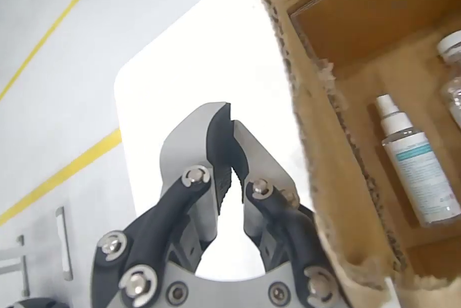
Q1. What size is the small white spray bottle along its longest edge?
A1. 140 mm

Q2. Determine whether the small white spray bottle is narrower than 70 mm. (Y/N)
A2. Y

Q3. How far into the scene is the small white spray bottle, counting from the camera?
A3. 232 mm

